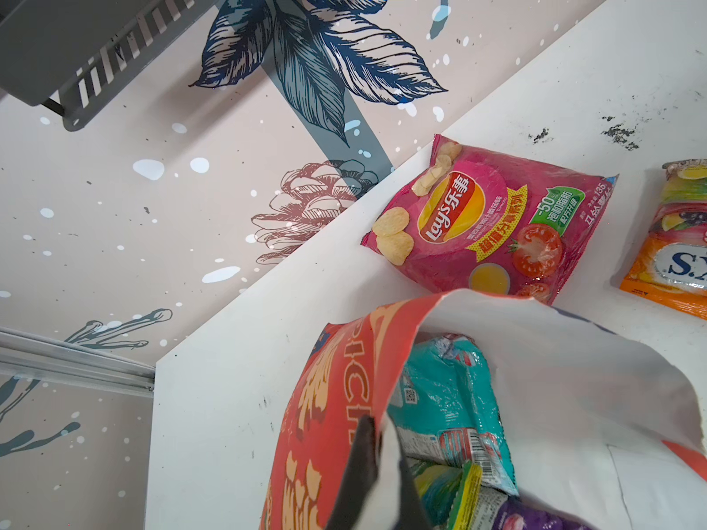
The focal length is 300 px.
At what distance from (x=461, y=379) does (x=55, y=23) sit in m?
0.363

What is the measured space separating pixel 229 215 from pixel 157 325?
0.261 meters

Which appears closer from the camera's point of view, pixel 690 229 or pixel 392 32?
pixel 690 229

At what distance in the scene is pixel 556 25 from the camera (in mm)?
482

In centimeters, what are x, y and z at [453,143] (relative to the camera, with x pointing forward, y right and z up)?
(41.4, 14.4, 16.3)

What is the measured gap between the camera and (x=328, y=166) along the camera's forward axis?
1.678ft

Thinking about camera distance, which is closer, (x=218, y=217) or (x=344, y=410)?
(x=344, y=410)

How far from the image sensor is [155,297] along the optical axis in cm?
55.6

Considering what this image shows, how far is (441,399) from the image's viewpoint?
250 millimetres

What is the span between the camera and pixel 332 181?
0.530 m

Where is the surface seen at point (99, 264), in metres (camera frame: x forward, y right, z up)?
(0.485, -0.385, 0.001)

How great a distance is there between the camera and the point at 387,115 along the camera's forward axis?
0.489m

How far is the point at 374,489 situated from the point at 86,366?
70.1cm

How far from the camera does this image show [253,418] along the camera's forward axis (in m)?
0.448

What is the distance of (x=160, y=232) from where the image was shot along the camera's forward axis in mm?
489

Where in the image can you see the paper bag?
[342, 367]

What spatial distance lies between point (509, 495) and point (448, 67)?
1.738 feet

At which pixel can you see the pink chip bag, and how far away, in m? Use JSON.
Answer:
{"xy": [493, 220], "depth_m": 0.323}

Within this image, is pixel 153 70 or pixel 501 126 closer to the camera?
pixel 153 70
